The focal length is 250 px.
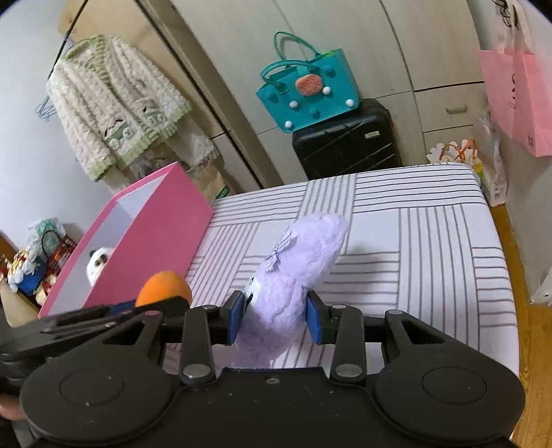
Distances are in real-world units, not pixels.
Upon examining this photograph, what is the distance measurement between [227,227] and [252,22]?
2.779ft

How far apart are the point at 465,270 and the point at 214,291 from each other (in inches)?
10.40

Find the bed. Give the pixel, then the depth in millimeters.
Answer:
(431, 248), 200 millimeters

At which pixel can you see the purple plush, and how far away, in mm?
[297, 276], 132 mm

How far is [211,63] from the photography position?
1041 mm

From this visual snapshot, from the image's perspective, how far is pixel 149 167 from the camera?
1.438 metres

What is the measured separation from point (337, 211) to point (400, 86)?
0.825 m

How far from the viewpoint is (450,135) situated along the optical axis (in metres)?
0.824

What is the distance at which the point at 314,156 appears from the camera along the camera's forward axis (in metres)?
0.848

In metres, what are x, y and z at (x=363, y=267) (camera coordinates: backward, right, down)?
(-0.225, 0.084, 0.025)

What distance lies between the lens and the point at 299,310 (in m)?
0.129

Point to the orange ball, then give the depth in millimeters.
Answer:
(162,288), 178 millimeters

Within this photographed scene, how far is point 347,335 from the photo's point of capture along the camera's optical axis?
7.7 cm

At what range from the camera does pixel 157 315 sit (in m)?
0.091

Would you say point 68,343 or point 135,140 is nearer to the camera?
point 68,343

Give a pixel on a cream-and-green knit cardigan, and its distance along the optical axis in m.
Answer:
(114, 117), 0.822 m

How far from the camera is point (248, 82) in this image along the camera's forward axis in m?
0.893

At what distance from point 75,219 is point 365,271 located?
1623 millimetres

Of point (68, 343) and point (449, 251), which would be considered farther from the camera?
point (449, 251)

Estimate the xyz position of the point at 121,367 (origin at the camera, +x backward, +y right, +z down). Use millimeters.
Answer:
(-50, -37, 32)

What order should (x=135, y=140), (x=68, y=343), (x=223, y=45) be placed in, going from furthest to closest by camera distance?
(x=135, y=140) > (x=223, y=45) > (x=68, y=343)
